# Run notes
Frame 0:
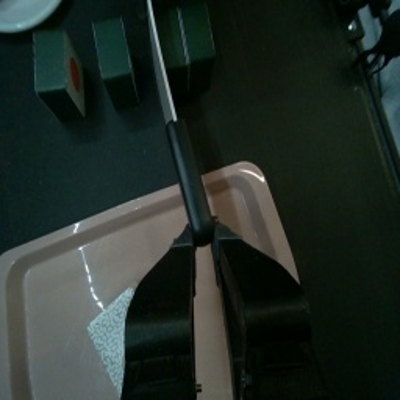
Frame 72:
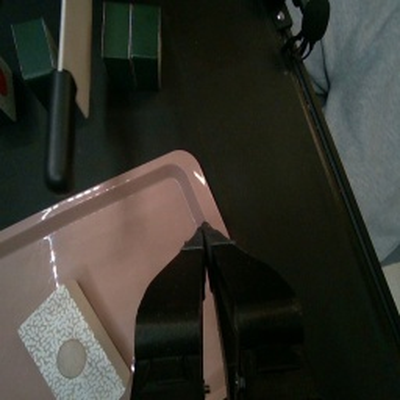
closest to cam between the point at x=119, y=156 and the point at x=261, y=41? the point at x=119, y=156
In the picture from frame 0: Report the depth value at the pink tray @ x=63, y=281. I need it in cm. about 20.5 centimetres
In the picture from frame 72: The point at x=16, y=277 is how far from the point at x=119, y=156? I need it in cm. about 10.6 centimetres
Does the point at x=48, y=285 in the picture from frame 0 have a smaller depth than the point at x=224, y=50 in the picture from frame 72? yes
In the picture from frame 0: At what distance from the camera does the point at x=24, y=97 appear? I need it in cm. about 22.9 centimetres
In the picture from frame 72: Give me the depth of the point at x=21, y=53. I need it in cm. about 17.5 centimetres
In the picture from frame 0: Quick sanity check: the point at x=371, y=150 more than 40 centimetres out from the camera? no
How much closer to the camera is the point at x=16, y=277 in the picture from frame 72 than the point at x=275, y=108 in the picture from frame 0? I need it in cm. 6.9 centimetres
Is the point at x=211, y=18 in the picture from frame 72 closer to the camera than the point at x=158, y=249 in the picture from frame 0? no
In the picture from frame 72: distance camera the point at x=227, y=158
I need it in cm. about 23.1 centimetres
